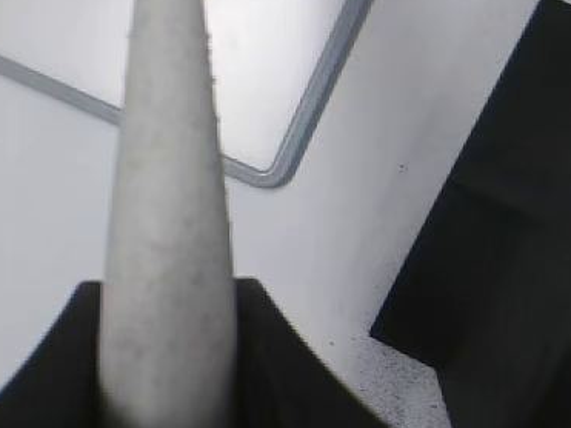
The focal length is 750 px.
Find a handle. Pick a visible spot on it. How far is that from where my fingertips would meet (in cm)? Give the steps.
Where the fingertips would meet: pixel (171, 340), depth ≈ 12.1 cm
Handle: pixel (173, 150), depth ≈ 10.8 cm
Forward = object depth − fingertip depth = 10.8 − 12.1 = -1.3 cm
Right of the fingertips ≈ 0.0 cm
Down from the fingertips ≈ -3.0 cm
Straight-line distance = √(forward² + right² + down²) = √((-1.3)² + 0.0² + (-3.0)²) = 3.3 cm
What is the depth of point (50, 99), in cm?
36.0
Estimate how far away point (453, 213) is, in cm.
31.5
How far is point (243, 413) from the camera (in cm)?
9.2
